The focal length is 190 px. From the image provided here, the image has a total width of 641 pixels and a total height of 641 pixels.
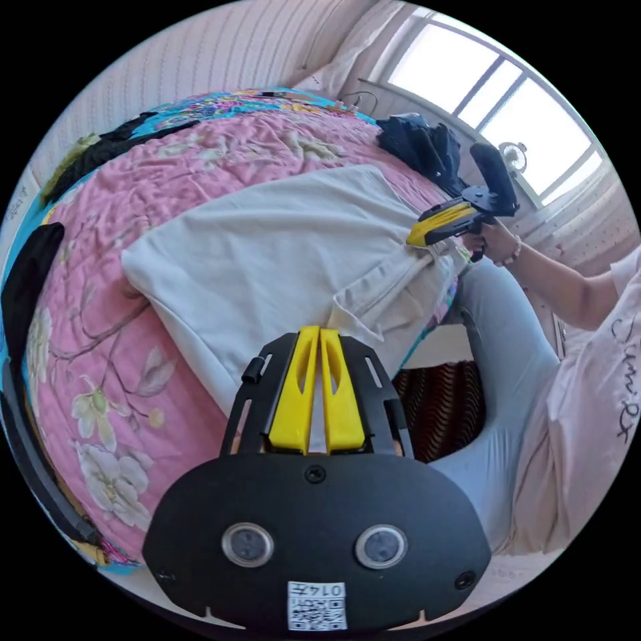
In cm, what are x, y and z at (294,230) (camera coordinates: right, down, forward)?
(-4.7, -16.1, 29.1)

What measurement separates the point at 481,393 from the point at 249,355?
619 mm

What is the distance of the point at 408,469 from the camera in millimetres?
46

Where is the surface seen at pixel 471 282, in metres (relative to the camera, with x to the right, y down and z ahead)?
(0.500, -0.150, 0.509)

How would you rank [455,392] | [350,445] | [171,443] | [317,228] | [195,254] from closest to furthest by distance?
[350,445] < [171,443] < [195,254] < [317,228] < [455,392]

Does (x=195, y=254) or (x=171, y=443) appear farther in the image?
(x=195, y=254)

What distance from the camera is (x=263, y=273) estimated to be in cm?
25.3

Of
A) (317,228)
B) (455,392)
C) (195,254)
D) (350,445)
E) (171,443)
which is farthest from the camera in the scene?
(455,392)

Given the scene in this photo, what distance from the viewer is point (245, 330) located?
0.224m

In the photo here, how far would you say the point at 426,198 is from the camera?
20.60 inches

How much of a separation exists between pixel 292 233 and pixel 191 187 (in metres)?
0.252

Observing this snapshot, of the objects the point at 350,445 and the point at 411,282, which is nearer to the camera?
the point at 350,445

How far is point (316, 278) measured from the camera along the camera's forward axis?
27.4cm

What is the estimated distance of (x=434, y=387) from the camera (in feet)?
1.813

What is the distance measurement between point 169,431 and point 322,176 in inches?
22.46

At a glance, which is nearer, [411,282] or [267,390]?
[267,390]

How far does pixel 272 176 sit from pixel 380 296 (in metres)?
0.356

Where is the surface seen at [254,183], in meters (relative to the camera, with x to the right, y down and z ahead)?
(-0.143, -0.300, 0.314)

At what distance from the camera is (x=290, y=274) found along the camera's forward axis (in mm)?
265

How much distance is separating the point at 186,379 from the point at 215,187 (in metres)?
0.359

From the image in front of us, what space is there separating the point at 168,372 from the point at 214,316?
0.092m

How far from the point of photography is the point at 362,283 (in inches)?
11.35

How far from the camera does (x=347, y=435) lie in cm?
6.2
